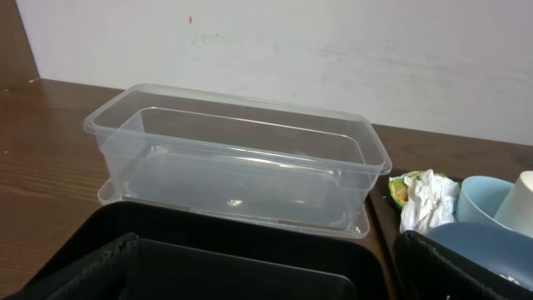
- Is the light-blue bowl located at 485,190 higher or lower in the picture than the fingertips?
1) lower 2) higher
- 2
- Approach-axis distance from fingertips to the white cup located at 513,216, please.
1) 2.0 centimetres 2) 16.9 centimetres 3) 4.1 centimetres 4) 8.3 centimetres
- 2
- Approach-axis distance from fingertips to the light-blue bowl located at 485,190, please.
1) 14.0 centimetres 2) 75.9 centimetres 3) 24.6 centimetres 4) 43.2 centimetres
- 3
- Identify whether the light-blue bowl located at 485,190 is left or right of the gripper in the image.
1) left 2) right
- 2
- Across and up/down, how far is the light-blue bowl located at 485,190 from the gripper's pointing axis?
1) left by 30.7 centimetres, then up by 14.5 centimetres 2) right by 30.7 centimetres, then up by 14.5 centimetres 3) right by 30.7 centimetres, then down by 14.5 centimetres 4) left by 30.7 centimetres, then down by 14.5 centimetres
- 3
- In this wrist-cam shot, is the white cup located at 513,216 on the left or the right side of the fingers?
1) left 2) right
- 2
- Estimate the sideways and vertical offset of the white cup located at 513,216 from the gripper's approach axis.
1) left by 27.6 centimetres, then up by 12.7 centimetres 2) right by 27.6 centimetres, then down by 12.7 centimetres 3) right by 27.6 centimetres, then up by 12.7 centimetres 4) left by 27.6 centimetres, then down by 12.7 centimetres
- 2
